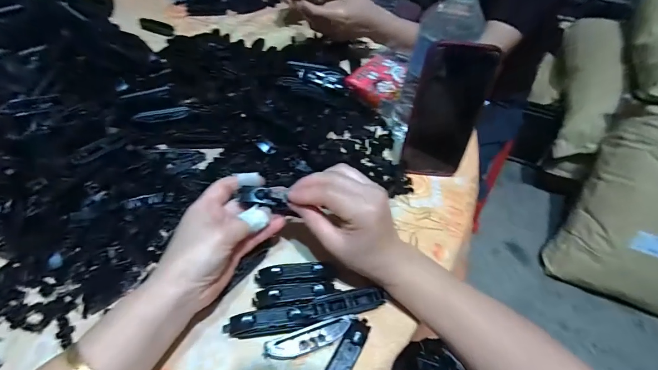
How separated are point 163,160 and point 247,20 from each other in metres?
0.445

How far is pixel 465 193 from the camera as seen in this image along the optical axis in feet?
1.350

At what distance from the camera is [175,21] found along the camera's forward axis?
65.8 centimetres

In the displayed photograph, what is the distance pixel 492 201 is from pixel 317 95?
3.645 feet

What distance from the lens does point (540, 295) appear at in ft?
3.986

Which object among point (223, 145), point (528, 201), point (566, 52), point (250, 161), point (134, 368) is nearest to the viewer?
point (134, 368)

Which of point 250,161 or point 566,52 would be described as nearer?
point 250,161

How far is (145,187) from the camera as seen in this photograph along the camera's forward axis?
34.7 cm

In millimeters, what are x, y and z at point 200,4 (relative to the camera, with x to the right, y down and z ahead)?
(-282, -394, 704)

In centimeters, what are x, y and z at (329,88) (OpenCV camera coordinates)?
(0.0, -14.5, 49.1)

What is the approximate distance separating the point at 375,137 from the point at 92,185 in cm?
34.8

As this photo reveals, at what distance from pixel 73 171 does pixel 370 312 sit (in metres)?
0.341

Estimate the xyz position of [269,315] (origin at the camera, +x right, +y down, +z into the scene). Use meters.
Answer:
(-0.052, 0.113, 0.282)

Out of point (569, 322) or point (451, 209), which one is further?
point (569, 322)

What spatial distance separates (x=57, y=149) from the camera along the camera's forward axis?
1.160ft

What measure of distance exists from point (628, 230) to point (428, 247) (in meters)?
1.077

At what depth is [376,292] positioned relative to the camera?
30.2 centimetres

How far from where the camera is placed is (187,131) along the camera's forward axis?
426 millimetres

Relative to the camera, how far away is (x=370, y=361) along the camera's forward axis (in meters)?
0.281

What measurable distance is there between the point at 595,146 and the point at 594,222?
12.19 inches

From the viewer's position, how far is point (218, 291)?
0.274 meters

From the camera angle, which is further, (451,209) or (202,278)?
(451,209)

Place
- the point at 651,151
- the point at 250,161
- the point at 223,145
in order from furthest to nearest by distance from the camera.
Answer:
the point at 651,151 → the point at 223,145 → the point at 250,161
